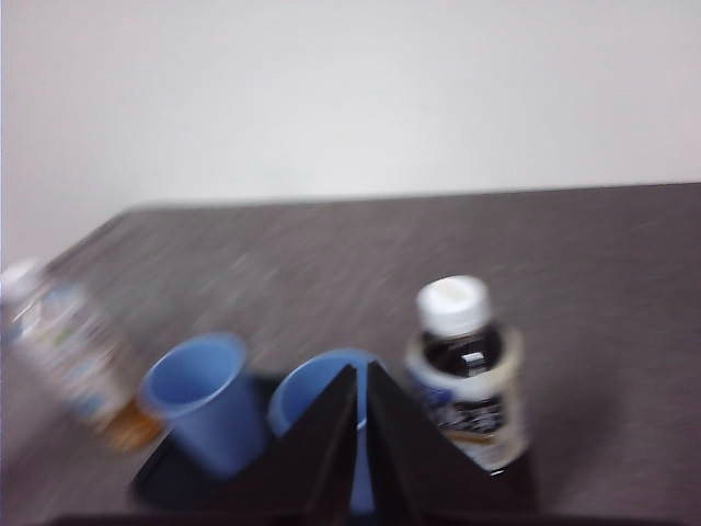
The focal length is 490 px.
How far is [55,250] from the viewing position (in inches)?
45.73

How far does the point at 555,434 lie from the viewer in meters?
0.404

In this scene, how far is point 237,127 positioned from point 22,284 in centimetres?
48.7

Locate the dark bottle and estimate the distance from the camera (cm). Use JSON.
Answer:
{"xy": [466, 374], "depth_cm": 24.7}

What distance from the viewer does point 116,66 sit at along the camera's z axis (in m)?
0.825

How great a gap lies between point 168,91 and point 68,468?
0.591m

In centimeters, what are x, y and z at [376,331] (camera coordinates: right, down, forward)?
(1.9, 7.9, 55.3)

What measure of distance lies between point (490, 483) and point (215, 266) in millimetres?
723

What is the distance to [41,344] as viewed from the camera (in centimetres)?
40.5

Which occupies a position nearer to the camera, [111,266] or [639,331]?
[639,331]

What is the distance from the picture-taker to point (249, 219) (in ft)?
2.838

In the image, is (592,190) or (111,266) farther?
(111,266)

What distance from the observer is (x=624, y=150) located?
2.116 feet

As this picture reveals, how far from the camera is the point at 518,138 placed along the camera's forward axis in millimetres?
682

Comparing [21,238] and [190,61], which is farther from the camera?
[21,238]

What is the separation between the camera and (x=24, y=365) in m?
0.658

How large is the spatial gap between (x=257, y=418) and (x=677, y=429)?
0.340 meters

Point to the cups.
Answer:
[203, 396]

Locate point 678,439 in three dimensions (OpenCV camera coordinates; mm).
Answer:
(242, 136, 375)
